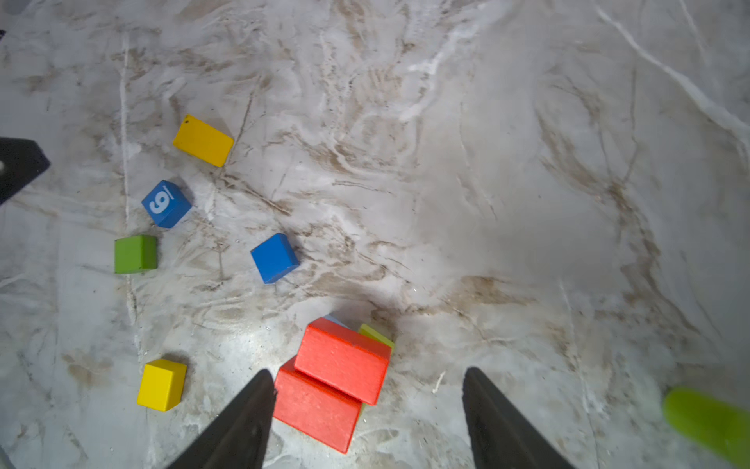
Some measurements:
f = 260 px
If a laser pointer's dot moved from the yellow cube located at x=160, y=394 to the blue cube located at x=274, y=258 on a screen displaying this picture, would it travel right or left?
right

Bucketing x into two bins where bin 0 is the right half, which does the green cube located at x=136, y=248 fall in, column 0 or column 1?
column 1

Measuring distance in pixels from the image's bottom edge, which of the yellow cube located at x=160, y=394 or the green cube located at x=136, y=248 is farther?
the green cube

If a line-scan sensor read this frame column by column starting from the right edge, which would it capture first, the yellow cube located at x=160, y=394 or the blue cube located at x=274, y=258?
the blue cube

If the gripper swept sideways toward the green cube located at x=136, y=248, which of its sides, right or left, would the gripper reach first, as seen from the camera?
right

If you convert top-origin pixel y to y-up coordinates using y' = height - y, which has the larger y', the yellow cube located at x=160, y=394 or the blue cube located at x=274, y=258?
the blue cube

